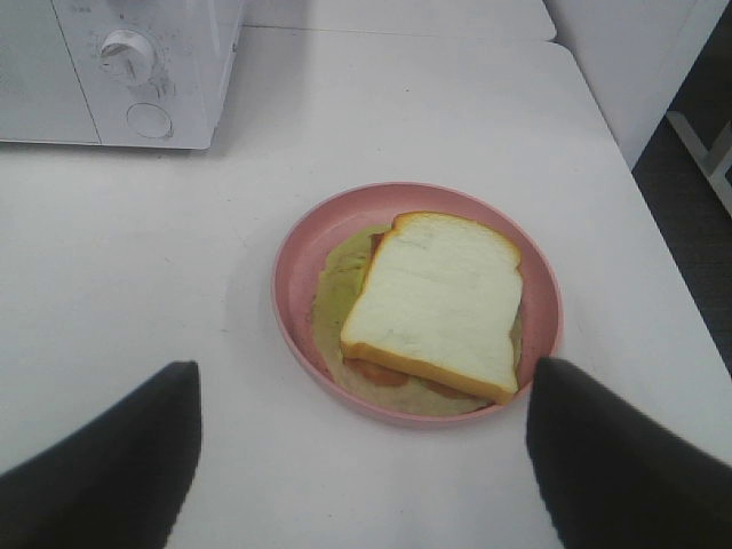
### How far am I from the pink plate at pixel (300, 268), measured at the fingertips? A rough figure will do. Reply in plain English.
The pink plate at pixel (300, 268) is 32 cm away.

